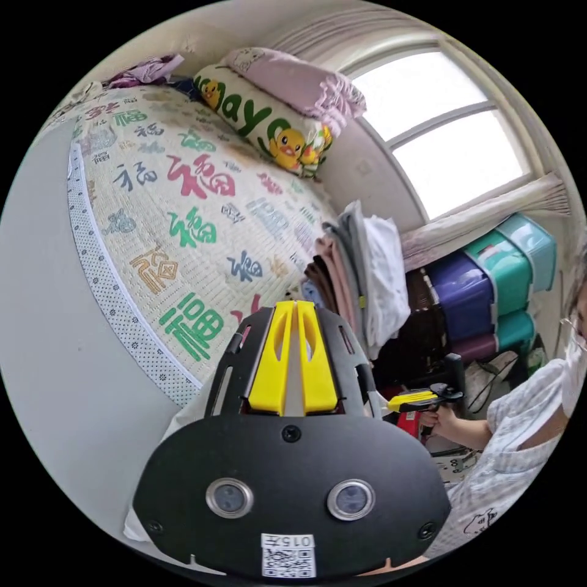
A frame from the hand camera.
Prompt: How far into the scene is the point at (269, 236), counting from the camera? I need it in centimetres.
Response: 44

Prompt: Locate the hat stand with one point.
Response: no hat stand in this image

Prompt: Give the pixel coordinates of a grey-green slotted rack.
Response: no grey-green slotted rack in view

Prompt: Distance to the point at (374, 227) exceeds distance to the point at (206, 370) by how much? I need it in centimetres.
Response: 18

